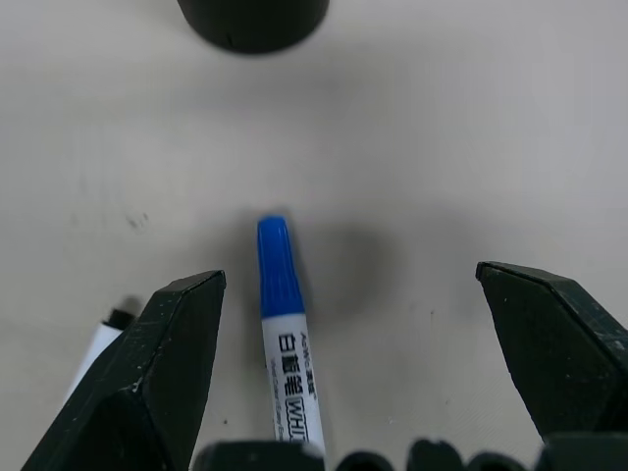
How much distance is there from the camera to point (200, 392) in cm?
8.0

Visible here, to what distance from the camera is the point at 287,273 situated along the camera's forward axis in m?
0.121

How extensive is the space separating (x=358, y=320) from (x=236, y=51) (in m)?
0.108

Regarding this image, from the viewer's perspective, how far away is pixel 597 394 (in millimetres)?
63

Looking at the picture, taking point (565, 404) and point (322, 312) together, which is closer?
point (565, 404)

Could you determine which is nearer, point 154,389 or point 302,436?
point 154,389

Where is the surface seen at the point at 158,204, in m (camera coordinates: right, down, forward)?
(-0.053, -0.011, 0.132)

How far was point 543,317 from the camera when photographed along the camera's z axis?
7.7 centimetres

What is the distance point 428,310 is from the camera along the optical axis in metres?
0.126

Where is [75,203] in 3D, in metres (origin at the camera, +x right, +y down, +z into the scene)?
(-0.082, -0.012, 0.132)

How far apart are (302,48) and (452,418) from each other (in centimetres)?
13.9

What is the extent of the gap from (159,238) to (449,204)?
0.101 m

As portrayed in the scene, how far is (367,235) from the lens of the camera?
133 mm

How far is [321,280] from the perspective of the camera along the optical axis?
0.424 ft

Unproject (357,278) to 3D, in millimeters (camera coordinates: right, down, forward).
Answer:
(14, 14, 130)

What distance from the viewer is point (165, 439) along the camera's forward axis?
0.206ft

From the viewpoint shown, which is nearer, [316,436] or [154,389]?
[154,389]

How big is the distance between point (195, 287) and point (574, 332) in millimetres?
74

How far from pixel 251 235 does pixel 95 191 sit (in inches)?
2.23

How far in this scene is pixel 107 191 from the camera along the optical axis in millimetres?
133

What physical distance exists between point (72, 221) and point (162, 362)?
9.2 centimetres
